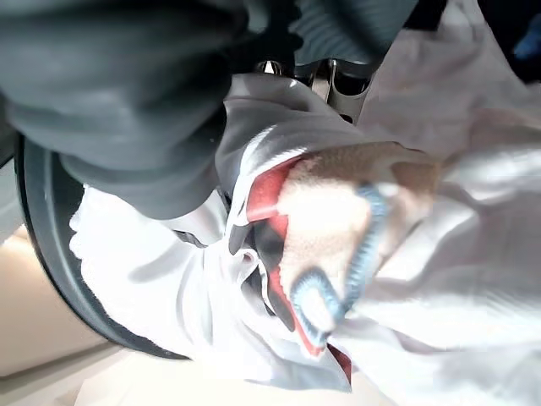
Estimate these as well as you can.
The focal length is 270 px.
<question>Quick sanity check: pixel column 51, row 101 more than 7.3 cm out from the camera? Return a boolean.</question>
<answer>false</answer>
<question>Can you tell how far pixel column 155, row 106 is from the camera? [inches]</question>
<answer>2</answer>
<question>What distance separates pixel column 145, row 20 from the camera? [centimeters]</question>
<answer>4</answer>
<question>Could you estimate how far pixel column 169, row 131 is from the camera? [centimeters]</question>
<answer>6</answer>
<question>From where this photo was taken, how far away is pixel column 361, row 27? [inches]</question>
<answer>4</answer>
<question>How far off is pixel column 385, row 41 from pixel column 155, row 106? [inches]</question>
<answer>3</answer>
